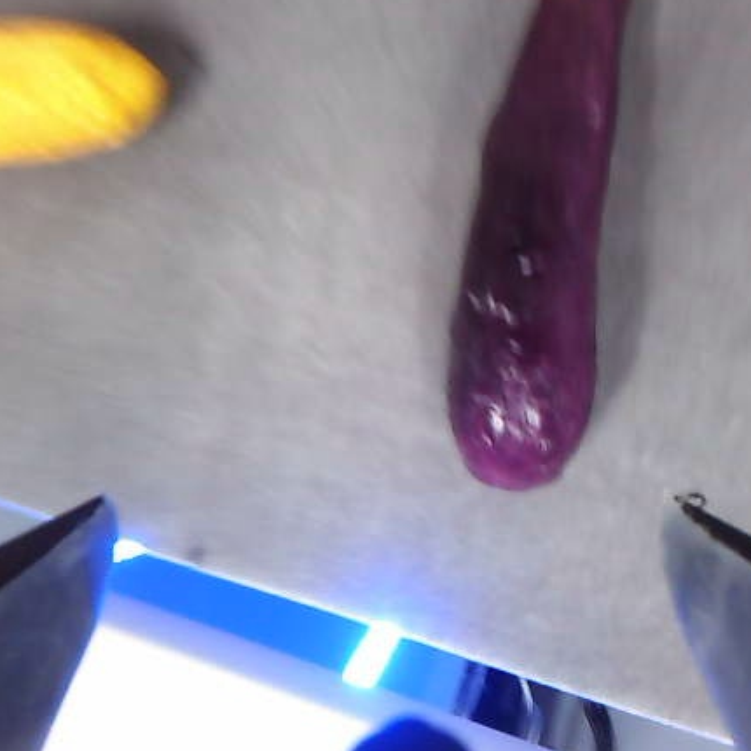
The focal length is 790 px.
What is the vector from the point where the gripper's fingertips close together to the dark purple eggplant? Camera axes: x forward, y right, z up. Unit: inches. (2.9, 1.2, 1.5)
